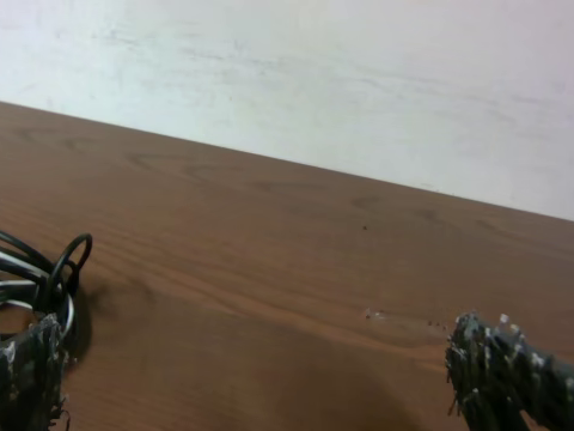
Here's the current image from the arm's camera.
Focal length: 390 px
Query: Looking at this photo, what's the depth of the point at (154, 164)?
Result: 53 cm
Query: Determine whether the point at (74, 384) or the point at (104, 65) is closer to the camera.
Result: the point at (74, 384)
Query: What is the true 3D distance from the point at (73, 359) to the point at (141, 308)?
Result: 7 cm
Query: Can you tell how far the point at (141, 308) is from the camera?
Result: 31 cm
